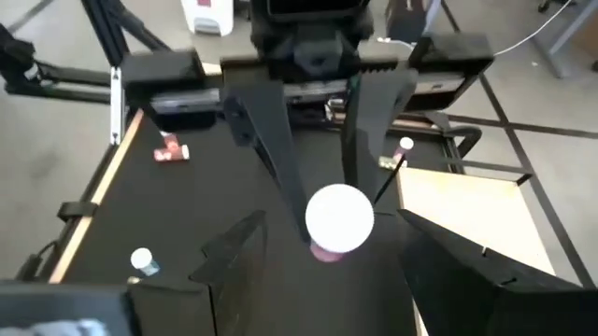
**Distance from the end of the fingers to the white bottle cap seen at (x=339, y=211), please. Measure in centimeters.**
I estimate 0.8 cm.

